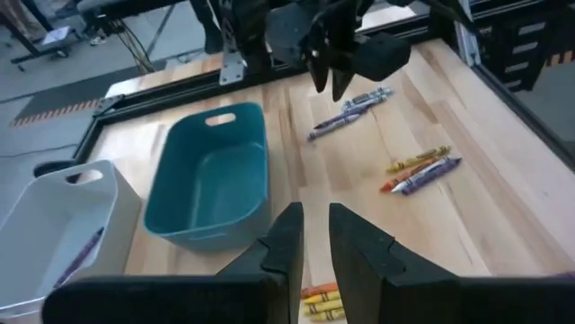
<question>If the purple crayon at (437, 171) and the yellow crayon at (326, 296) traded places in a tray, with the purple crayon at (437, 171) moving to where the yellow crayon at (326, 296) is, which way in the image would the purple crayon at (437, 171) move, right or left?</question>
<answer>left</answer>
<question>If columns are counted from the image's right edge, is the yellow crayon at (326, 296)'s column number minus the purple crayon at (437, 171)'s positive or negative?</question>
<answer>positive</answer>
